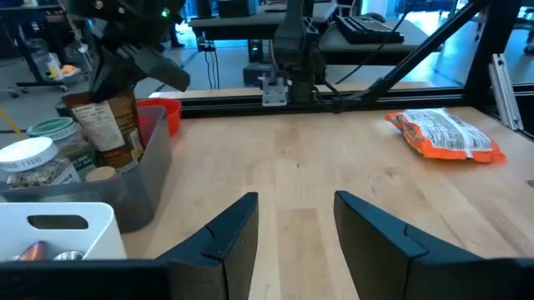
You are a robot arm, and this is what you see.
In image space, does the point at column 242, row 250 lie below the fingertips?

Yes.

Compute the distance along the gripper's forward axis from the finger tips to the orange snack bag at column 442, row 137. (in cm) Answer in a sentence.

The orange snack bag at column 442, row 137 is 28.5cm ahead.

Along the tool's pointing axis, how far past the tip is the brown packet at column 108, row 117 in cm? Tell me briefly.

Still 24.4cm.

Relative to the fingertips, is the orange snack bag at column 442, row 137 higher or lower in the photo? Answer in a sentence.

The orange snack bag at column 442, row 137 is higher in the photo.

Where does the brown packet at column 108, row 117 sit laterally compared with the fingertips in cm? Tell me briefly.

Something like 21.8cm to the left.

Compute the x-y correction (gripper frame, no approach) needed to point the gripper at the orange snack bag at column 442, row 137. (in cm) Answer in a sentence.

Move 24.5cm to the right and 5.8cm down.

